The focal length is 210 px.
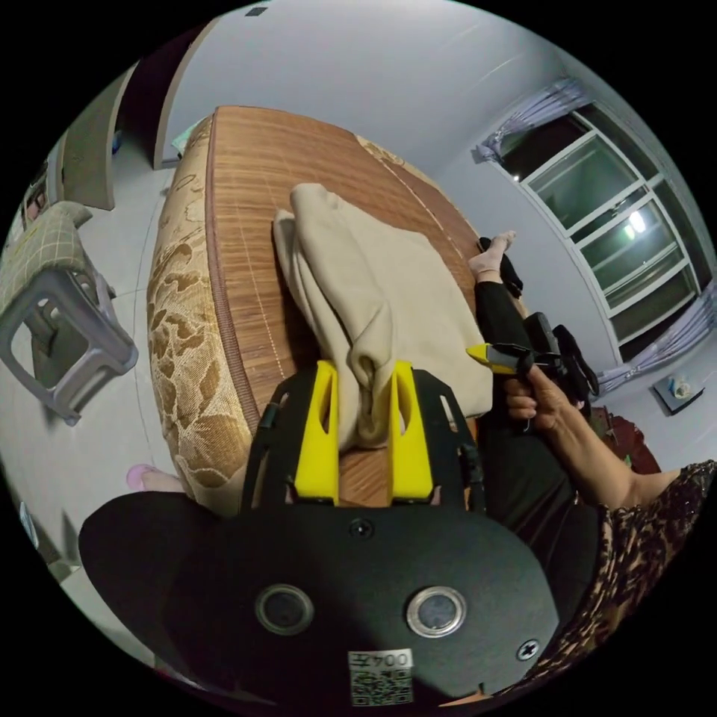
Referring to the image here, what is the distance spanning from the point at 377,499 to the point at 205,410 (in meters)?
0.231

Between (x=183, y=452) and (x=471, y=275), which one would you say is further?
(x=471, y=275)

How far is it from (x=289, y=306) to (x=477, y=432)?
1.538ft

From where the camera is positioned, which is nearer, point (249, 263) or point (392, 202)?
point (249, 263)

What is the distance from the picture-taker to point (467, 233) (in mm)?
1173

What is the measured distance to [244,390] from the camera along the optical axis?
0.676 feet

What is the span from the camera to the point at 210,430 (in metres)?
0.179

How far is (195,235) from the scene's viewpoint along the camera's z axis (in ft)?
0.739

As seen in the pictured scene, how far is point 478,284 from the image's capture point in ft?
2.420

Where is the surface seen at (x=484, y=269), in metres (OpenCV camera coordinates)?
(0.514, -0.396, 0.752)

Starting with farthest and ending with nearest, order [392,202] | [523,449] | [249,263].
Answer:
1. [392,202]
2. [523,449]
3. [249,263]

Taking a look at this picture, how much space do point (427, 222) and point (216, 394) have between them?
37.45 inches

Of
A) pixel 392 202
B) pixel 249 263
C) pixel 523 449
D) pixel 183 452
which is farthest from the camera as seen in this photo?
pixel 392 202

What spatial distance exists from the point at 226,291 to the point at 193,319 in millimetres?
55

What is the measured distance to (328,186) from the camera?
18.32 inches

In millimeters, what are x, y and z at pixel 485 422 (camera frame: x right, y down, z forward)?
(291, 139, 439)

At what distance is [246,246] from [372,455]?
0.355 meters

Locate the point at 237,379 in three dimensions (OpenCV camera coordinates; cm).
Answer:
(-13.6, 1.7, 20.6)

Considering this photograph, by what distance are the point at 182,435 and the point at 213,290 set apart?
0.581 ft

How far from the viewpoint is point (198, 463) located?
0.170m

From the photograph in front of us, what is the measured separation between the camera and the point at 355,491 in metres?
0.229

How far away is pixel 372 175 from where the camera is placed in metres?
0.693

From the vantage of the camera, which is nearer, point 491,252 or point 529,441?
point 529,441
